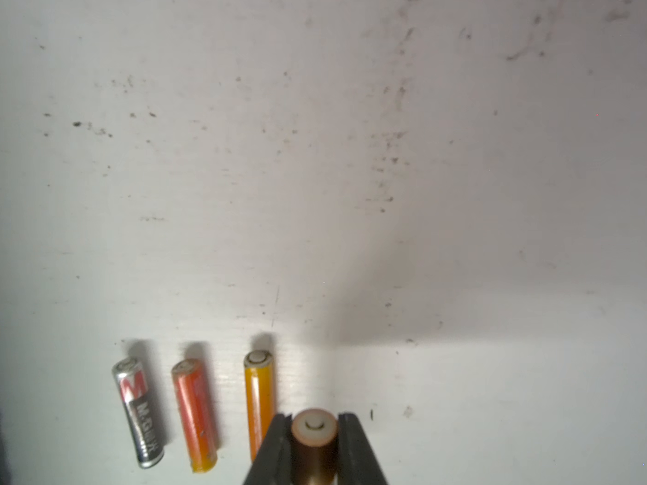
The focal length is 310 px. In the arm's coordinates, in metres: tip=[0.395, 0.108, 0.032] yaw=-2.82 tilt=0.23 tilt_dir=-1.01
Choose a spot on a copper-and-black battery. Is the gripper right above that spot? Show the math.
Copper-and-black battery: at (313, 453)
Spot straight below the gripper: (307, 432)
Error right in the image ≈ 0.002 m
Error up in the image ≈ 0.007 m, ignoring height (the point only appears below the landing spot because of the viewpoint)
Image right, in the arm's axes = (cos(yaw), sin(yaw)) = (cos(-2.82), sin(-2.82)) = (-0.949, -0.316)
Image up, in the arm's axes = (-sin(yaw), cos(yaw)) = (0.316, -0.949)
Move = error right * image right + error up * image up = 0.002 * (-0.949, -0.316) + 0.007 * (0.316, -0.949) = (0.000, -0.007) m
New position = tip + move = (0.395, 0.108) + (0.000, -0.007) = (0.395, 0.101) m
Distance to move = sqrt(0.000^2 + (-0.007)^2) = 0.007 m
Lined up (within 0.02 m)? 0.007 < 0.02, so yes
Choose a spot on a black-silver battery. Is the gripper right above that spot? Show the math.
Black-silver battery: at (139, 411)
Spot straight below the gripper: (307, 432)
Error right in the image ≈ -0.065 m
Error up in the image ≈ -0.012 m, ignoring height (the point only appears above the landing spot because of the viewpoint)
Image right, in the arm's axes = (cos(yaw), sin(yaw)) = (cos(-2.82), sin(-2.82)) = (-0.949, -0.316)
Image up, in the arm's axes = (-sin(yaw), cos(yaw)) = (0.316, -0.949)
Move = error right * image right + error up * image up = -0.065 * (-0.949, -0.316) + (-0.012) * (0.316, -0.949) = (0.058, 0.032) m
New position = tip + move = (0.395, 0.108) + (0.058, 0.032) = (0.453, 0.140) m
Distance to move = sqrt(0.058^2 + 0.032^2) = 0.066 m
Lined up (within 0.02 m)? 0.066 >= 0.02, so no
